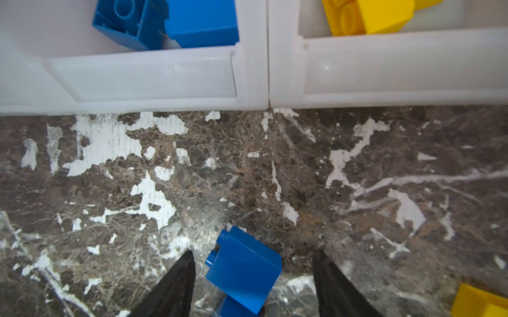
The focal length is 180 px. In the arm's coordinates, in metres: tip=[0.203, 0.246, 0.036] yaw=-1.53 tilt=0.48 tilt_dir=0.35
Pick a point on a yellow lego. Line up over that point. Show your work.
Yellow lego: at (355, 17)
Going straight down, the gripper lands at: (255, 244)
Error right in the picture ~ 0.051 m
Error up in the picture ~ 0.111 m
Picture right, in the arm's axes = (cos(yaw), sin(yaw)) = (cos(-1.53), sin(-1.53)) = (0.041, -0.999)
Picture up, in the arm's axes = (-sin(yaw), cos(yaw)) = (0.999, 0.041)
Move = error right * picture right + error up * picture up = 0.051 * (0.041, -0.999) + 0.111 * (0.999, 0.041) = (0.113, -0.046) m
Target = tip + move = (0.203, 0.246) + (0.113, -0.046) = (0.316, 0.200) m
Distance to move = sqrt(0.113**2 + (-0.046)**2) = 0.122 m
Lined up already (within 0.02 m)? 0.122 >= 0.02, so no
